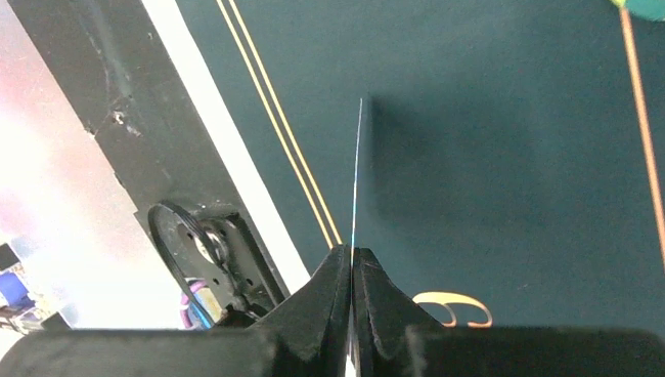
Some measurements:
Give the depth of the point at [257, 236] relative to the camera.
About 29.3 cm from the camera.

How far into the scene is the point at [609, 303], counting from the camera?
Around 17.5 cm.

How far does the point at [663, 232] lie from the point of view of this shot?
About 15.1 cm from the camera.

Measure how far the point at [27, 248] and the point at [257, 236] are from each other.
Best guess: 44.8 cm.

